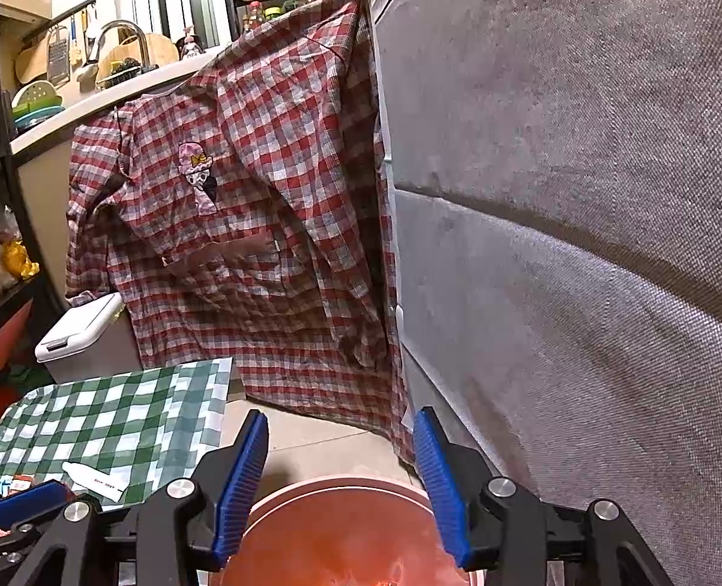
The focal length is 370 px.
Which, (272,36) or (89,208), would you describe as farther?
(89,208)

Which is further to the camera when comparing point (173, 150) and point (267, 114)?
point (173, 150)

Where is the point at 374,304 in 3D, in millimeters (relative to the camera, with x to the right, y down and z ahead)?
(20, 17, 527)

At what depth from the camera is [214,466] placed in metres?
0.085

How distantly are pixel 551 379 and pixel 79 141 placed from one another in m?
0.962

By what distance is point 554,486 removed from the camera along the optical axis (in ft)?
0.550

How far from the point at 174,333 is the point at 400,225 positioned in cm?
69.9

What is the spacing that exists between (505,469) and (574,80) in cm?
24.9

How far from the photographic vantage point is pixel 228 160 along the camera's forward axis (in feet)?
1.913

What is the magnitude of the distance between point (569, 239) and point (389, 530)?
0.364m

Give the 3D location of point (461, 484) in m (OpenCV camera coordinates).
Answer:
(0.026, 0.047, 0.080)

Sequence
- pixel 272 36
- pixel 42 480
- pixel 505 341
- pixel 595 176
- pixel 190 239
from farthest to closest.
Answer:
pixel 190 239 → pixel 272 36 → pixel 42 480 → pixel 505 341 → pixel 595 176

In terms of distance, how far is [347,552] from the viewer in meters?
0.384

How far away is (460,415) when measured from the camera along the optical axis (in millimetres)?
316

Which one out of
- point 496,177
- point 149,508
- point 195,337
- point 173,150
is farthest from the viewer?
point 195,337

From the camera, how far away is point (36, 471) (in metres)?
0.307

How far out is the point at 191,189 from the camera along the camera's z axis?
0.672 meters

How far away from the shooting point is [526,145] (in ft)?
0.519

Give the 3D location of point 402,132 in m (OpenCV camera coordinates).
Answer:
(0.042, -0.159, 0.340)

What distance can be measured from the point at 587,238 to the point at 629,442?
0.086 metres

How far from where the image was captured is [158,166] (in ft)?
2.149

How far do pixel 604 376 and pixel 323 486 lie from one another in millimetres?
309

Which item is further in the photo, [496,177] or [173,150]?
[173,150]
